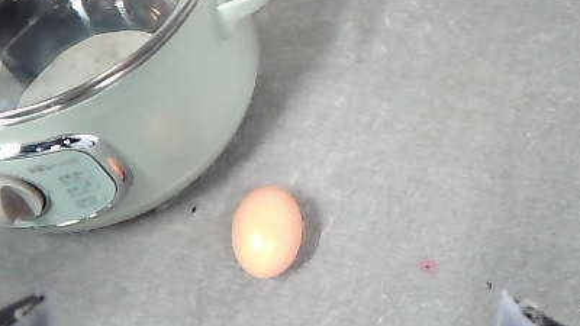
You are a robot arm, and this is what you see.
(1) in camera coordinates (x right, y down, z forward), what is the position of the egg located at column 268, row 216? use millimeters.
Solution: -12, 18, 390
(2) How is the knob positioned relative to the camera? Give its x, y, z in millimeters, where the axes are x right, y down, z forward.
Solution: -152, 7, 356
